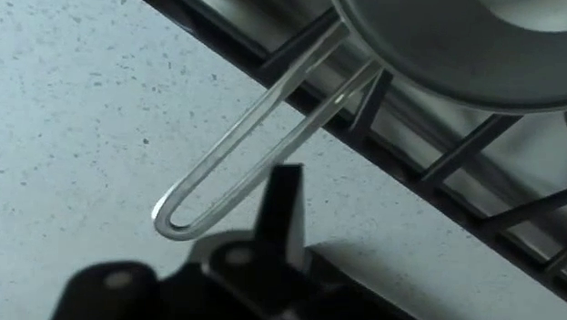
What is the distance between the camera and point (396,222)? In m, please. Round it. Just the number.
0.51
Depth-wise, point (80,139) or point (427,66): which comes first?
point (427,66)
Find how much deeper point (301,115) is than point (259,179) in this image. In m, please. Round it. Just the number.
0.15
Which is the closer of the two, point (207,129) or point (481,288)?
point (207,129)
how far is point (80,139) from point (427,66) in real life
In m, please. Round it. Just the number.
0.30
